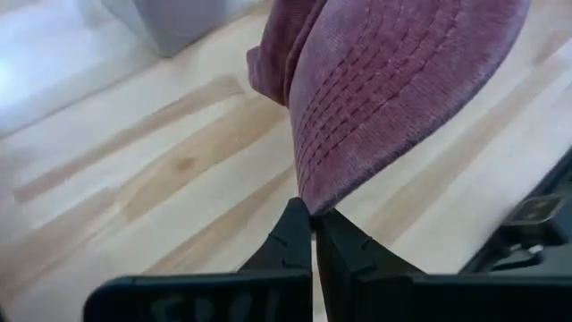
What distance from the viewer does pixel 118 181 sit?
0.273m

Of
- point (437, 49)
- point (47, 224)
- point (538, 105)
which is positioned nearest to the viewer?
point (437, 49)

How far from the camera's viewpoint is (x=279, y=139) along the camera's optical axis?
0.311 metres

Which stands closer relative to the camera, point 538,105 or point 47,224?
point 47,224

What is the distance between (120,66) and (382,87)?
32.0cm

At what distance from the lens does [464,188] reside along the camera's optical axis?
325 mm

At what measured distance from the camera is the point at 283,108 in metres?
0.323

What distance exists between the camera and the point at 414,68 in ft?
0.267

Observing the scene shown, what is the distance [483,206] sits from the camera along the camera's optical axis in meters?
0.321

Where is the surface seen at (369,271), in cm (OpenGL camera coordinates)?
(1.7, -2.2, -5.9)

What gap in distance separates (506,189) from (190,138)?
0.359 metres

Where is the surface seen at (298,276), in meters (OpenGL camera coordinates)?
(0.001, -0.014, -0.036)

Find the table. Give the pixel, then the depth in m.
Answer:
(259, 201), 0.287 m

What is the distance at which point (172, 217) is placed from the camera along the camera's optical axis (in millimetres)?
270

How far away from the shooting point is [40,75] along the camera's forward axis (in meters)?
0.295

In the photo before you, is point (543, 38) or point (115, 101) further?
point (543, 38)

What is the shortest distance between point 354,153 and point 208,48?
301 mm

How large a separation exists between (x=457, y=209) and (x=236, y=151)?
247 mm
